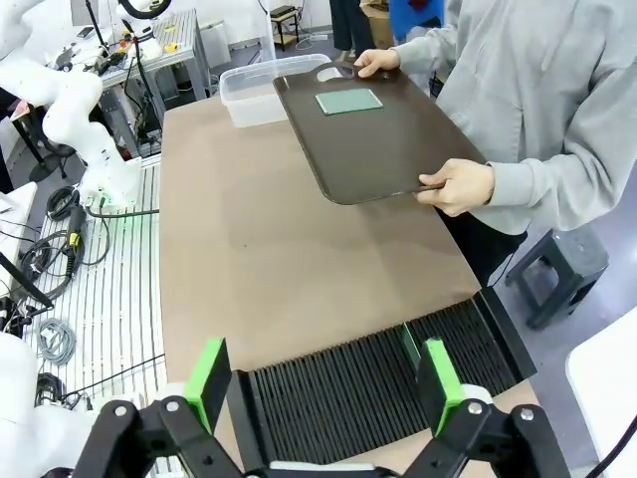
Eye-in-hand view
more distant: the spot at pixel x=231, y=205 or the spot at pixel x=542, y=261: The spot at pixel x=542, y=261
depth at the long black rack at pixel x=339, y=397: 0.5 meters
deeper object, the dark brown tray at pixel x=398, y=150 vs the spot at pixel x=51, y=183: The spot at pixel x=51, y=183
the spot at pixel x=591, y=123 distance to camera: 0.4 meters
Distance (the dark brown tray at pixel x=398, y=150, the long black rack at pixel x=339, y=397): 0.4 meters
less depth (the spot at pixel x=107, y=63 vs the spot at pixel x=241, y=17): The spot at pixel x=107, y=63
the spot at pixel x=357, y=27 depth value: 2.6 meters
